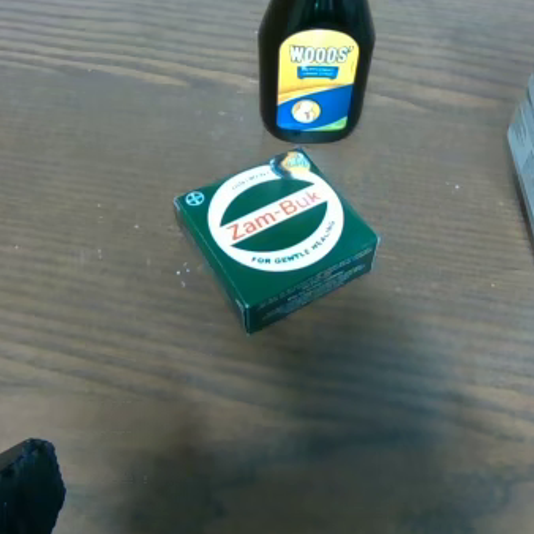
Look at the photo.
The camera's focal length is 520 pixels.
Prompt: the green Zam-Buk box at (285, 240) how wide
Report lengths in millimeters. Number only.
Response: 63

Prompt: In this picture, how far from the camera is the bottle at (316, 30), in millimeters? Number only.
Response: 219

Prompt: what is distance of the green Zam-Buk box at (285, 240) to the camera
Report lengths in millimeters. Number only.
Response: 209

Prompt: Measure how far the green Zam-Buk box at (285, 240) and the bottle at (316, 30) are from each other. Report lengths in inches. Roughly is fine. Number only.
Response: 4

